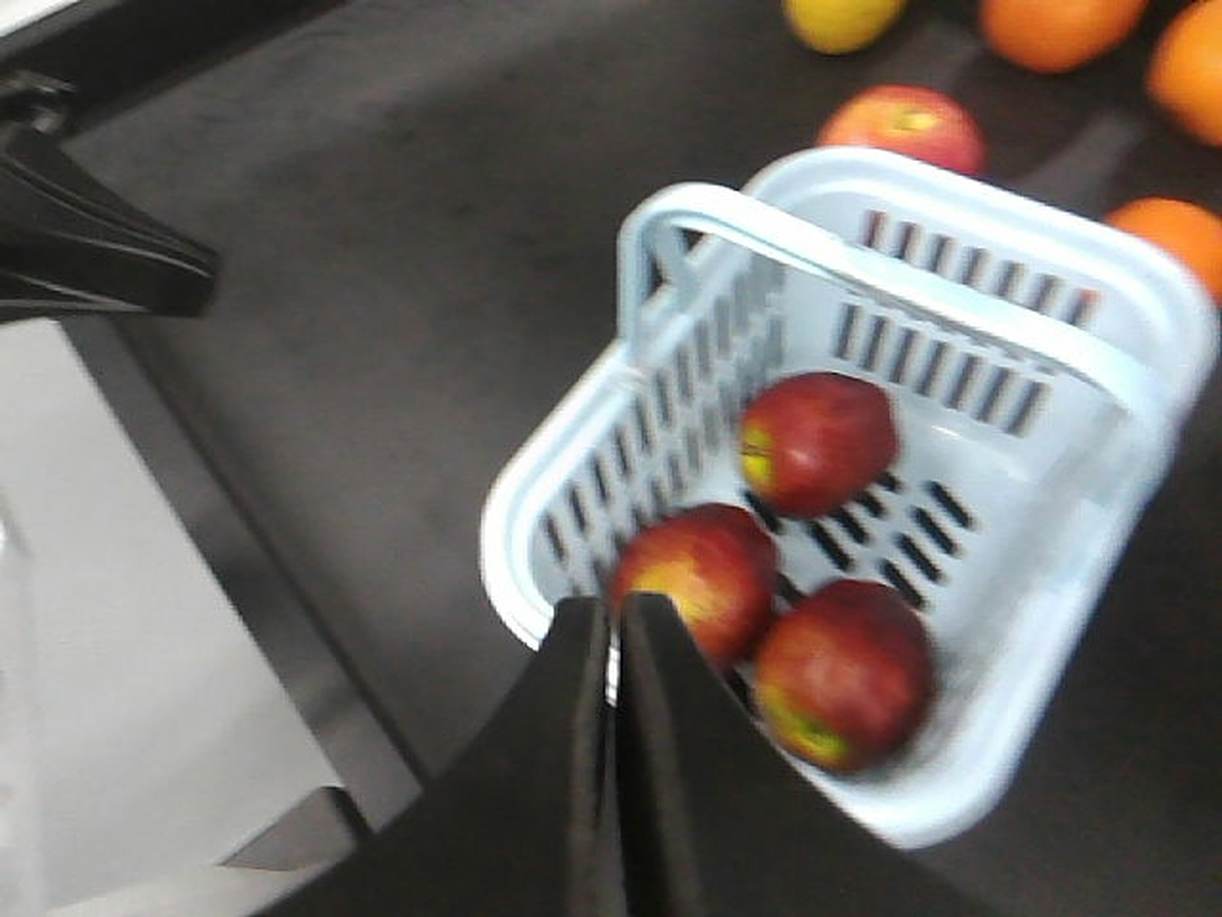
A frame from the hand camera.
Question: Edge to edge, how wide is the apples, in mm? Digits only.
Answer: 77

